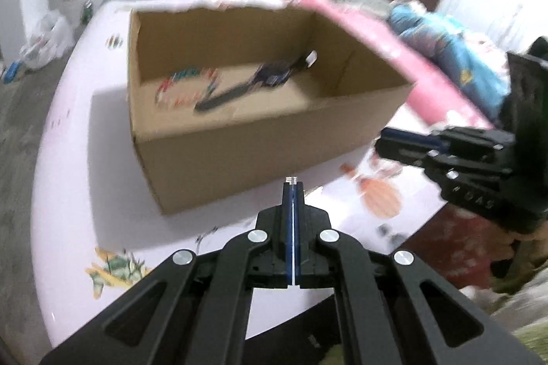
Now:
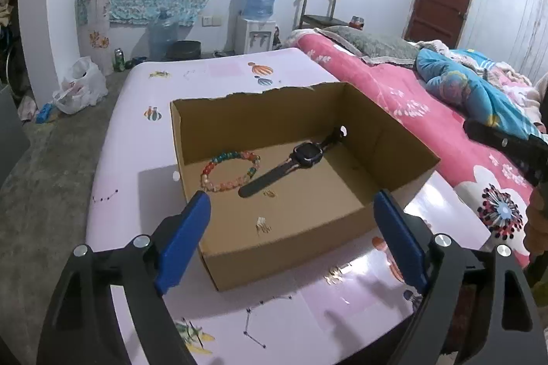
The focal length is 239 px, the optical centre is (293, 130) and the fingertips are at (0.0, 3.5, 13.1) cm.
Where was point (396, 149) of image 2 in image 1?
[366, 72]
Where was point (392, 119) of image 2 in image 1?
[363, 45]
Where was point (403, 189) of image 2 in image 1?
[373, 97]
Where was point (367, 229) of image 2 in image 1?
[336, 154]
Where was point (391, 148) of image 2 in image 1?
[360, 73]
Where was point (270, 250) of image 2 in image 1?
[221, 144]
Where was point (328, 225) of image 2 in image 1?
[290, 120]
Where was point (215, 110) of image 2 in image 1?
[176, 24]
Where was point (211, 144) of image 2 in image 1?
[170, 61]
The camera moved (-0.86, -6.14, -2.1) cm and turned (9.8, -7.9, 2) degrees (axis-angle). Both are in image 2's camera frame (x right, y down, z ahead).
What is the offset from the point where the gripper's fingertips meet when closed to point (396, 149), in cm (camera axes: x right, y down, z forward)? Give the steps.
Same point in image 1: (366, 72)
Lens distortion: too large to triangulate
Depth: about 33.9 cm
Right of the camera: about 15.7 cm
Down from the camera: about 2.9 cm
Offset = (right, down, depth) - fingertips = (15.7, 2.9, 33.9) - (0.0, 3.5, 13.1) = (15.7, -0.6, 20.8) cm
Between the fingers? no
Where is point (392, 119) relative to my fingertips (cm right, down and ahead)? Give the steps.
Same point in image 1: (363, 45)
Lens distortion: too large to triangulate
Depth: about 33.9 cm
Right of the camera: about 15.1 cm
Down from the camera: about -1.7 cm
Offset = (right, down, depth) - fingertips = (15.1, -1.7, 33.9) - (0.0, 3.5, 13.1) = (15.1, -5.2, 20.8) cm
Between the fingers? no
